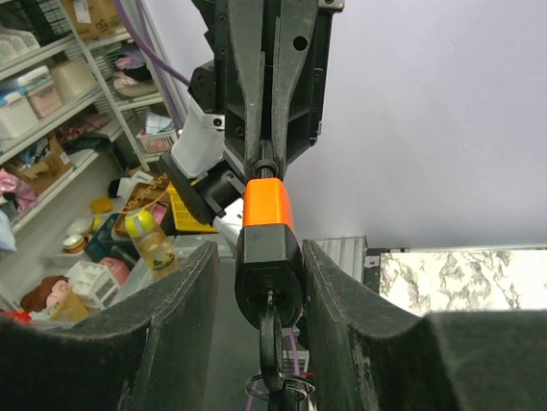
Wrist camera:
- Pixel column 230, row 128 or pixel column 275, row 116: which one is farther away from the camera?
= pixel column 230, row 128
- Checking: how far is pixel column 317, row 13 from my camera right now in centimeters? Digits only.
= 21.1
- Roughly how far is pixel column 275, row 116 from pixel column 235, row 143 in the actual scene in centimeters? Digits only.
= 5.5
- From the camera, how far is pixel column 426, row 130 in centimeters? Digits only.
= 66.6
- Pixel column 424, row 301: less than 44cm from camera? Write 1 for yes and 0 for no.
= 0
- How far off is pixel column 21, row 12 from whoever took this picture in centimeters? Digits only.
= 226.2
- Tell me how far into the scene pixel column 235, row 143 sits, measured from the camera. In centimeters, please. Digits only.
= 23.7
